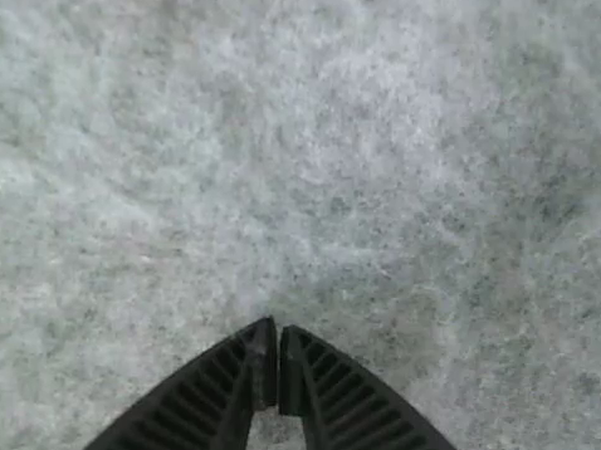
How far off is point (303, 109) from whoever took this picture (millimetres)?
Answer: Point (303, 109) sits about 132mm away.
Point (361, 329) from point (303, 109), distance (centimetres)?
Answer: Straight line: 5.3cm.
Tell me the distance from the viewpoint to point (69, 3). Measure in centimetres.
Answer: 12.4cm.
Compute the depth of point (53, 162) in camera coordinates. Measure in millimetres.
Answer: That's 126mm.
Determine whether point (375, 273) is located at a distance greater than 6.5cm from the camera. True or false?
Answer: true
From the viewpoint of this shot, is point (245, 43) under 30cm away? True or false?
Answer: true
